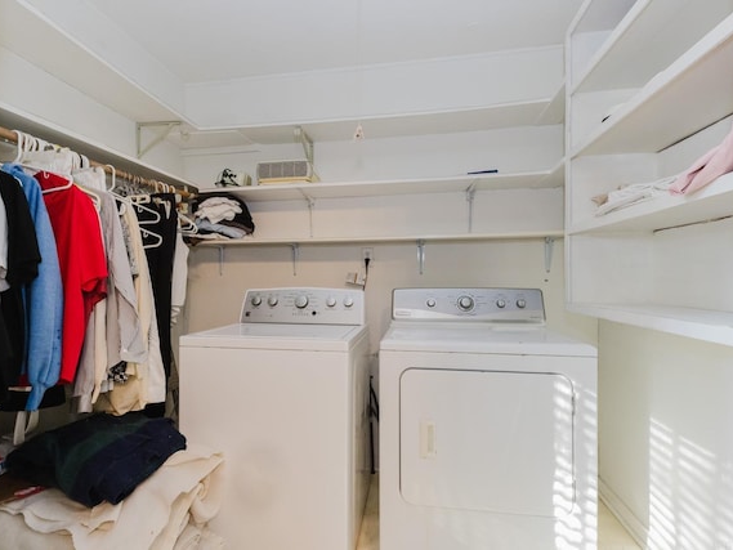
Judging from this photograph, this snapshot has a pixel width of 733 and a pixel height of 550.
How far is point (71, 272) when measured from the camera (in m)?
1.13

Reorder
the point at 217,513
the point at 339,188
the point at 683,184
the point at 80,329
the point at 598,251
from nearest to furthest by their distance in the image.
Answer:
1. the point at 683,184
2. the point at 80,329
3. the point at 217,513
4. the point at 598,251
5. the point at 339,188

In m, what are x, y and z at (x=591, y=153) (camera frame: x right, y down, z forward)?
(0.97, -0.52, 1.58)

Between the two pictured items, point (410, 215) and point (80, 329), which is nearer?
point (80, 329)

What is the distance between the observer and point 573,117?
1.64m

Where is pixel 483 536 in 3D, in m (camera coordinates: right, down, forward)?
(0.41, 0.92, 1.28)

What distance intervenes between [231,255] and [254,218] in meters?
0.29

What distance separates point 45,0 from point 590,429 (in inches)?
103

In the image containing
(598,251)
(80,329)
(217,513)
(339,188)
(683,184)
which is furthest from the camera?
(339,188)

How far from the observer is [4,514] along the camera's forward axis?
1.08 m

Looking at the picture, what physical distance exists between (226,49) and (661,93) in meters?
1.97

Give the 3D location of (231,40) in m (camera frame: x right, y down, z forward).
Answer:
(-0.71, -1.23, 1.87)

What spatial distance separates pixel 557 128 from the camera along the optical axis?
2.06m

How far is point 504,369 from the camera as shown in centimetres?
128

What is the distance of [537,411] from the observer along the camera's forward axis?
1258 mm

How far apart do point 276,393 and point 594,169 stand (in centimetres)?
165

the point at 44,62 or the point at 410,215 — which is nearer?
the point at 44,62

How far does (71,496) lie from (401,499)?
1096 mm

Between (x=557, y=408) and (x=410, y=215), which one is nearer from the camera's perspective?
(x=557, y=408)

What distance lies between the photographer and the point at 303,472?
4.36 feet

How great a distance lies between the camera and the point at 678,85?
3.37 feet

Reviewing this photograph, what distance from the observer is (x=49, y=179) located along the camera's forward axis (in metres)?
1.17

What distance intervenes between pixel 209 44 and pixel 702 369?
8.47 ft
